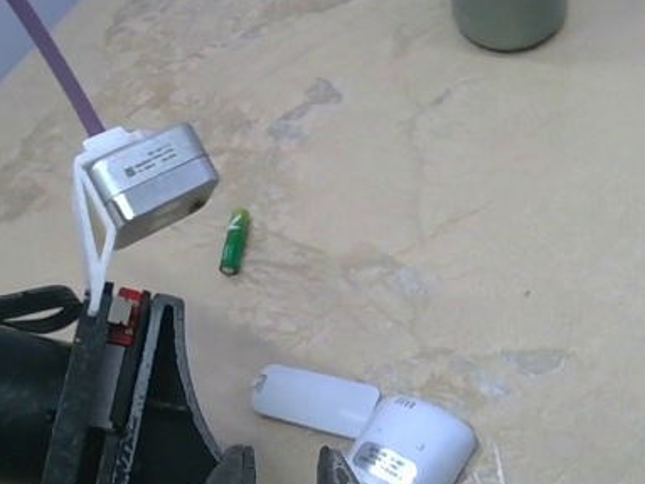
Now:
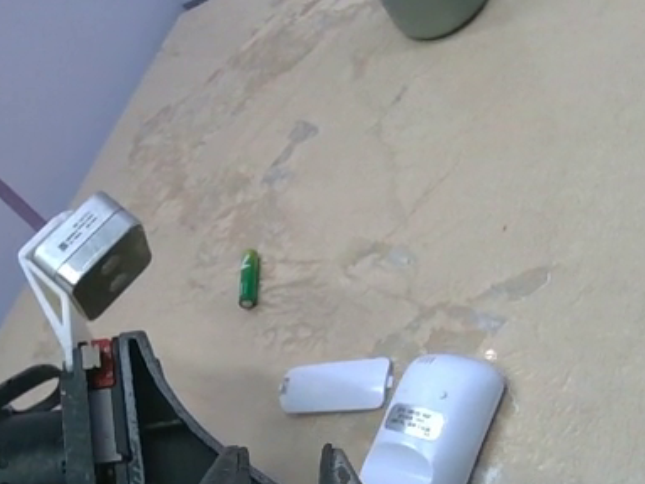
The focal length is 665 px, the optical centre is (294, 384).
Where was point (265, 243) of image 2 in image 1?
[258, 206]
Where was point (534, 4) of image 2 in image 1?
[604, 59]
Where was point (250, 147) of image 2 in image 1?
[258, 85]
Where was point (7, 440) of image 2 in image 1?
moved
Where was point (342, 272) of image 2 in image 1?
[342, 274]
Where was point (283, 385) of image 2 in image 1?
[259, 381]
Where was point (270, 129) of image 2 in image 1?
[285, 73]
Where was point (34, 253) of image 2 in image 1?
moved
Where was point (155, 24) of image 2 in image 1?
out of view
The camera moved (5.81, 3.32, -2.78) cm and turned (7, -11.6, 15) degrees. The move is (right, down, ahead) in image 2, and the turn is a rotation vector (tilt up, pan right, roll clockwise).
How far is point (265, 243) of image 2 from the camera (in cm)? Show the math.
Match in image 1: (258, 206)
Lens distortion: small
With the camera's turn undone = (258, 206) rotated by (-7, 11.6, -15) degrees = (358, 287)
Parallax in x = 358 - 265 = 93 px
Pixels from centre = 358 - 294 = 64 px
Depth = (focal length · move right - pixels from centre · move ahead) / parallax = (665 · 5.81 - 64 · (-2.78)) / 93 = (3863.65 - (-177.92)) / 93 = 4041.57 / 93 = 43.5 cm
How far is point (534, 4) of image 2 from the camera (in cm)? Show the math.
Match in image 1: (604, 59)
Lens distortion: small
With the camera's turn undone = (604, 59) rotated by (-7, 11.6, -15) degrees = (666, 37)
Parallax in x = 666 - 534 = 132 px
Pixels from centre = 666 - 294 = 372 px
Depth = (focal length · move right - pixels from centre · move ahead) / parallax = (665 · 5.81 - 372 · (-2.78)) / 132 = (3863.65 - (-1034.16)) / 132 = 4897.81 / 132 = 37.1 cm
